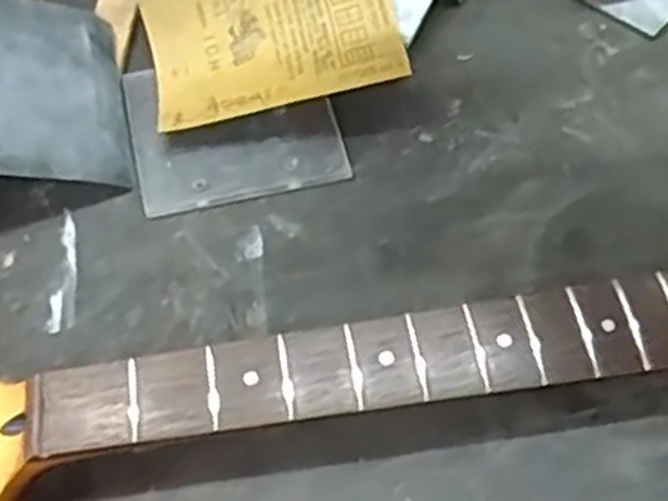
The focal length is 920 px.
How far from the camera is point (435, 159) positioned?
0.508 meters

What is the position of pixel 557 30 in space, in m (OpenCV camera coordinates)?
(0.138, -0.136, 0.564)

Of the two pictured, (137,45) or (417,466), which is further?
(137,45)

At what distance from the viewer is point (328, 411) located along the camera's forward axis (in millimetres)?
401

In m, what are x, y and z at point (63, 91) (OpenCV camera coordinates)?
(-0.145, -0.086, 0.500)

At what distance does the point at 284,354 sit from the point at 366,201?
0.113 m

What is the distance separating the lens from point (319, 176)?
50.3 cm

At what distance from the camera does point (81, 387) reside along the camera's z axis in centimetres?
40.5

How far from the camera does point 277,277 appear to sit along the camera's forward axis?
466 mm

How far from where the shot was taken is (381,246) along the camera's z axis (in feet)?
1.562

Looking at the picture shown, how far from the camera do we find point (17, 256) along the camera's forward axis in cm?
47.8

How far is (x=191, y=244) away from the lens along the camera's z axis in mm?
477

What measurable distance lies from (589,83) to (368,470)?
268 millimetres

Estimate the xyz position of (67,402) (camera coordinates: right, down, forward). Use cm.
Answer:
(-11.4, 6.5, 40.1)

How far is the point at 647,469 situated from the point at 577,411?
1.54 inches

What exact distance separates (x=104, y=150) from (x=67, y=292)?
0.269 ft

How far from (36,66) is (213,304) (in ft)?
0.543

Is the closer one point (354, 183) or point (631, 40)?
point (354, 183)

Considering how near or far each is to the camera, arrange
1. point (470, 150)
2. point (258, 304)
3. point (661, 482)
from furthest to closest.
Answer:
point (470, 150)
point (258, 304)
point (661, 482)

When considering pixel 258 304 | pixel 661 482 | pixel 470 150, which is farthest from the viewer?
pixel 470 150

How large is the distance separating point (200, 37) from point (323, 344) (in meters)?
0.216

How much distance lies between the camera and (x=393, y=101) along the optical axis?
1.723ft

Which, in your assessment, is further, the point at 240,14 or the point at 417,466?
the point at 240,14
